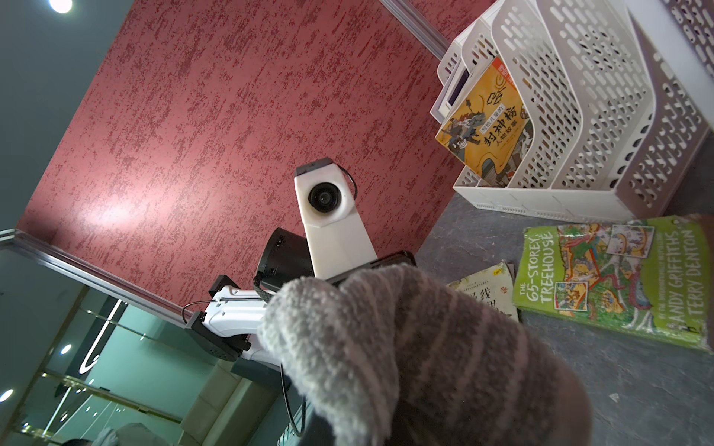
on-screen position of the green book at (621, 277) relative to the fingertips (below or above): above
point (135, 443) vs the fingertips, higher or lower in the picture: lower
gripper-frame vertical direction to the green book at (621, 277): down
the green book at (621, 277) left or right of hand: right
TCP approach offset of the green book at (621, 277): 185 millimetres
